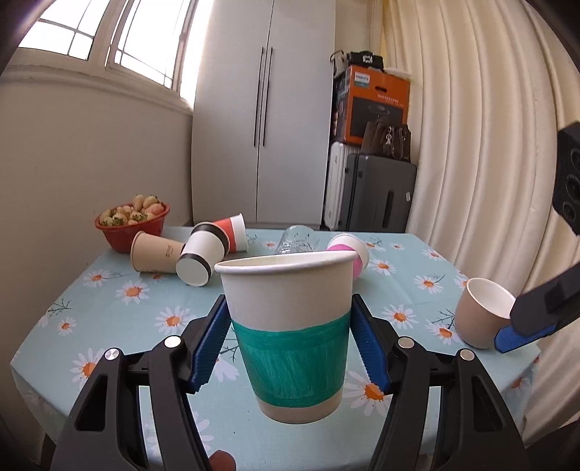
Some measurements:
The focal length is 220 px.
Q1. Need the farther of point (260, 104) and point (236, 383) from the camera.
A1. point (260, 104)

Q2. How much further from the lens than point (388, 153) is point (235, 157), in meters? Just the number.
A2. 0.39

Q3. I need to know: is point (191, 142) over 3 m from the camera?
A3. No

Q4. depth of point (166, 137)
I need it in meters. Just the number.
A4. 1.08

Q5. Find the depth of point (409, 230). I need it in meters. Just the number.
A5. 1.23

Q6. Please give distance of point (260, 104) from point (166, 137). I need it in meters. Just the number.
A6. 0.69

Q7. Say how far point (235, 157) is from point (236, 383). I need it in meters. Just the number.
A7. 1.56

